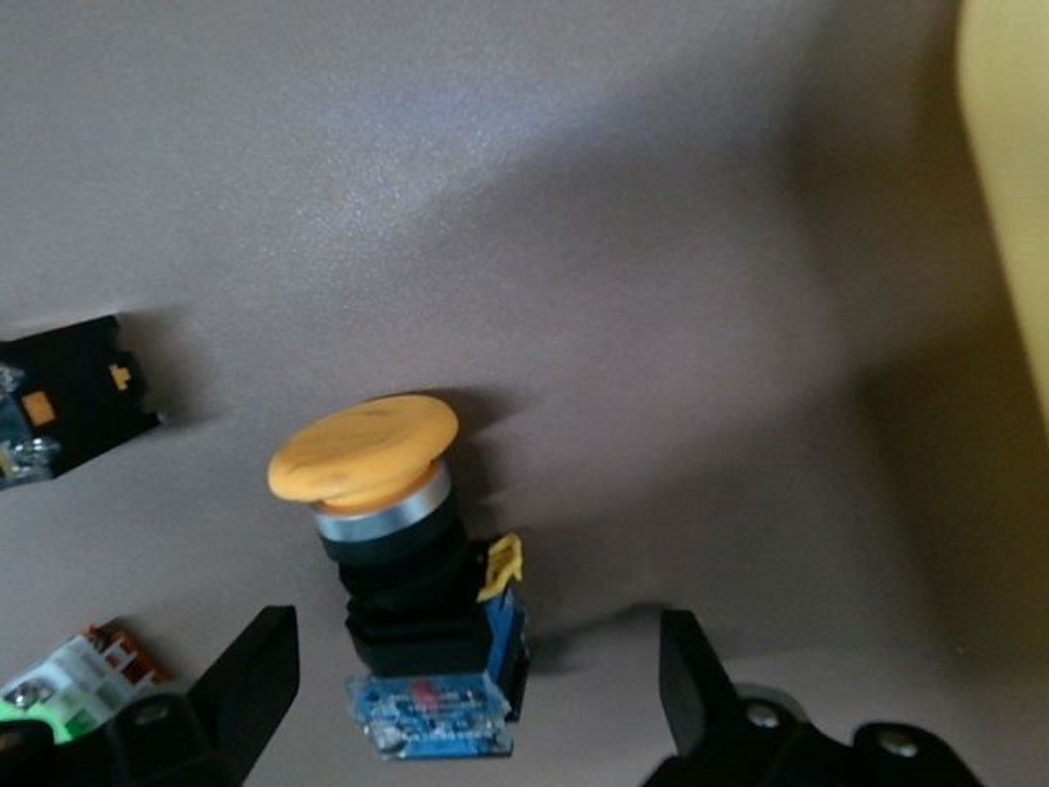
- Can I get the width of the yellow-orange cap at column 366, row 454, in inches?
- Just about 1.5 in.
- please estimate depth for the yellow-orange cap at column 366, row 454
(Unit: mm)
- 121 mm from the camera.
